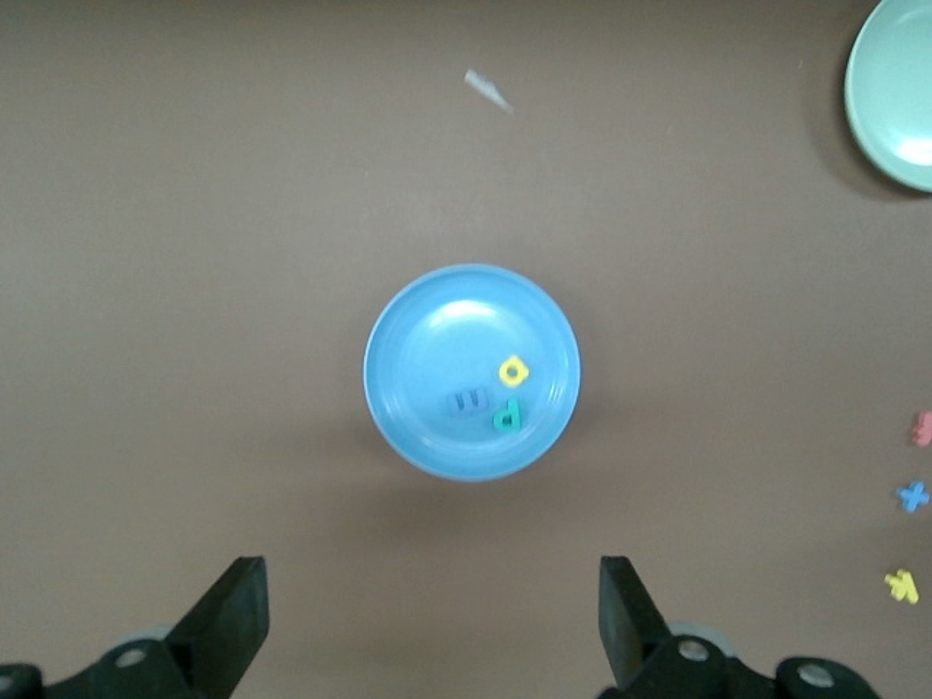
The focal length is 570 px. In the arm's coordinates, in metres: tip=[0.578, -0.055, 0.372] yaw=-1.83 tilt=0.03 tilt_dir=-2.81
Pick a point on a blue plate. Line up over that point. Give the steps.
Blue plate: pixel (471, 367)
Spot straight below the gripper: (452, 377)
Gap right in the picture ≈ 0.017 m
Gap up in the picture ≈ 0.009 m
Picture right, in the arm's axes = (cos(yaw), sin(yaw)) = (cos(-1.83), sin(-1.83)) = (-0.256, -0.967)
Picture up, in the arm's axes = (-sin(yaw), cos(yaw)) = (0.967, -0.256)
Move = gap right * picture right + gap up * picture up = 0.017 * (-0.256, -0.967) + 0.009 * (0.967, -0.256) = (0.004, -0.019) m
Goal = tip + move = (0.578, -0.055) + (0.004, -0.019) = (0.582, -0.074) m
Distance to move = sqrt(0.004^2 + (-0.019)^2) = 0.019 m
Lined up before the move (within 0.02 m)? 0.019 < 0.02, so yes
